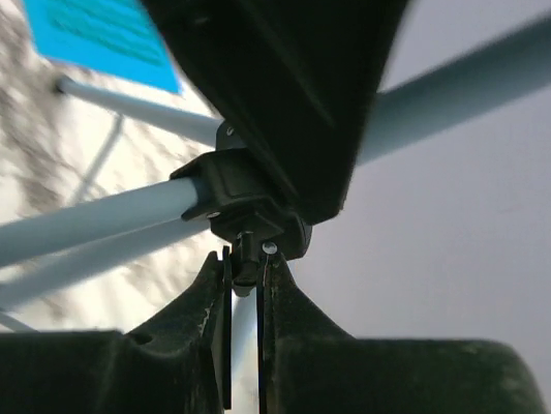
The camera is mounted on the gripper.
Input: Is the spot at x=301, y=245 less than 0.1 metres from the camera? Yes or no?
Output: no
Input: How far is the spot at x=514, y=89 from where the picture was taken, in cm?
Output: roughly 10.8 centimetres
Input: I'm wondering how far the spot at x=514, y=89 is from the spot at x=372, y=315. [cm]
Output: roughly 50.2 centimetres
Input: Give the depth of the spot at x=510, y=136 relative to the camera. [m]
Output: roughly 0.468 metres
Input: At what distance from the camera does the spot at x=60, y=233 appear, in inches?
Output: roughly 4.6 inches
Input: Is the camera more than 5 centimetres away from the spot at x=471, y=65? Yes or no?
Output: yes
